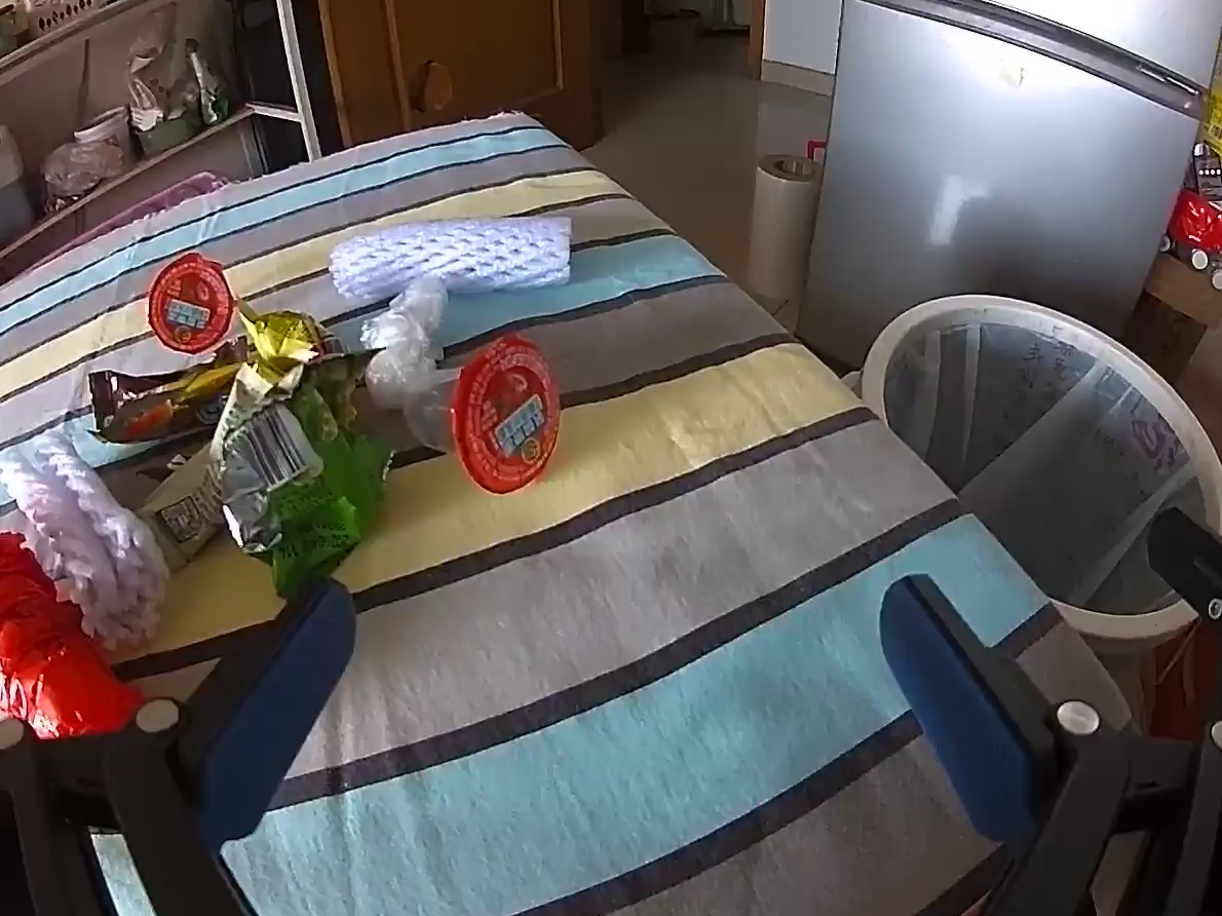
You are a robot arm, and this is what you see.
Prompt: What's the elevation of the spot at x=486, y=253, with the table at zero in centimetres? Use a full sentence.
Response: The spot at x=486, y=253 is 2.3cm above the table.

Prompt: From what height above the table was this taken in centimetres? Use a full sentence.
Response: The lens's height over the table is 15.6cm.

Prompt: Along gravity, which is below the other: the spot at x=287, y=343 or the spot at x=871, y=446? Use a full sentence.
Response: Of the spot at x=287, y=343 and the spot at x=871, y=446, the spot at x=871, y=446 is lower.

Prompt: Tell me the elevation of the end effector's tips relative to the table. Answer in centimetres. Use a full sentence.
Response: The tool tip's height over the table is 4.2cm.

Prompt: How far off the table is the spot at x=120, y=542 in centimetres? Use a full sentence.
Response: Measured up from the table, the spot at x=120, y=542 is at 3.4cm.

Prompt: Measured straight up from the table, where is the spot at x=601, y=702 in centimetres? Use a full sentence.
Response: The spot at x=601, y=702 is 0.0cm above the table.

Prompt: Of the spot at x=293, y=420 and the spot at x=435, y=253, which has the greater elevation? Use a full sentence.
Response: Of the spot at x=293, y=420 and the spot at x=435, y=253, the spot at x=293, y=420 is higher.

